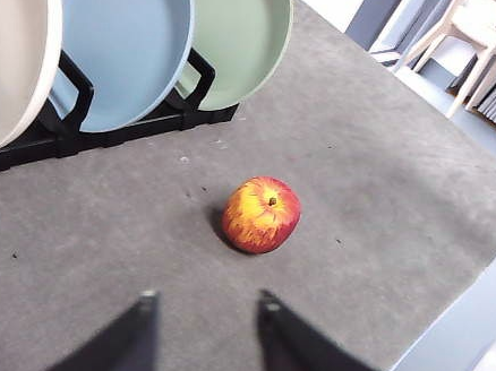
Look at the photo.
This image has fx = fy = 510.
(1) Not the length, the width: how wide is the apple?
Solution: 3.0 in
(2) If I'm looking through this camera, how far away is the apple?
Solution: 18.5 in
